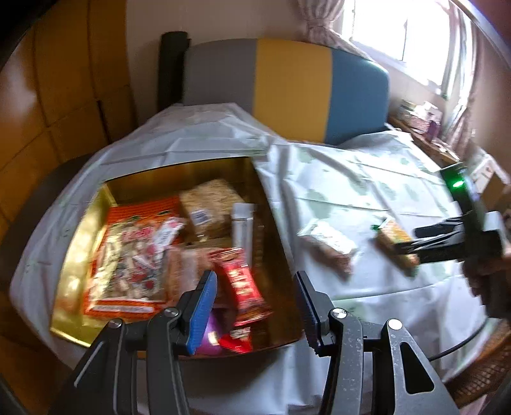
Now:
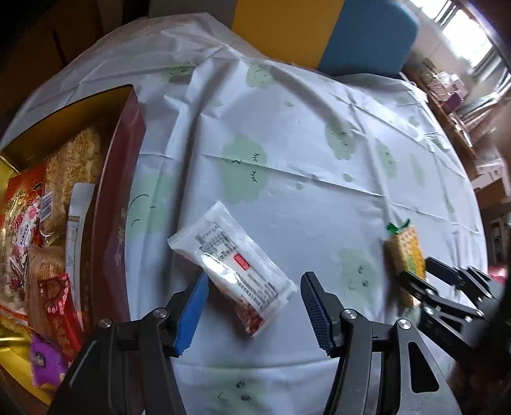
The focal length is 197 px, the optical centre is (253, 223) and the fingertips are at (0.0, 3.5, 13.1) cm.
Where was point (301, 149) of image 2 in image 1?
[340, 192]
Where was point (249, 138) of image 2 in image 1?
[314, 190]
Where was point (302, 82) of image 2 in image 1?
[329, 156]
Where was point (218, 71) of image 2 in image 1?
[282, 153]
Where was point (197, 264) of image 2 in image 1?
[315, 242]
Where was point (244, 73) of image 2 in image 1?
[296, 154]
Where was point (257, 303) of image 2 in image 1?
[348, 259]
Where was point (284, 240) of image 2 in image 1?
[348, 234]
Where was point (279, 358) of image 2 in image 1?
[366, 290]
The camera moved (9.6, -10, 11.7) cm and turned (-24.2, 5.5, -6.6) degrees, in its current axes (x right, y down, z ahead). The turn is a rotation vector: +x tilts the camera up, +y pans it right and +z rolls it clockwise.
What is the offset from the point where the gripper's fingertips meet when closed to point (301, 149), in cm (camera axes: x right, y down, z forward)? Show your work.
Match in image 1: (340, 192)
Lens distortion: too large to triangulate
Estimated depth ≈ 18.9 cm
Right of the camera ≈ 4.9 cm
Down from the camera ≈ -7.6 cm
From the fingertips = (right, down, depth) - fingertips = (4.9, -7.6, 18.9) - (0.0, 3.5, 13.1) = (4.9, -11.1, 5.8) cm
Between the fingers? no
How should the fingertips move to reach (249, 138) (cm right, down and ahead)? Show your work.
Match in image 1: (314, 190)
Lens distortion: too large to triangulate
Estimated depth ≈ 17.8 cm
Right of the camera ≈ -0.4 cm
Down from the camera ≈ -8.2 cm
From the fingertips = (right, down, depth) - fingertips = (-0.4, -8.2, 17.8) - (0.0, 3.5, 13.1) = (-0.4, -11.7, 4.7) cm
Between the fingers? no
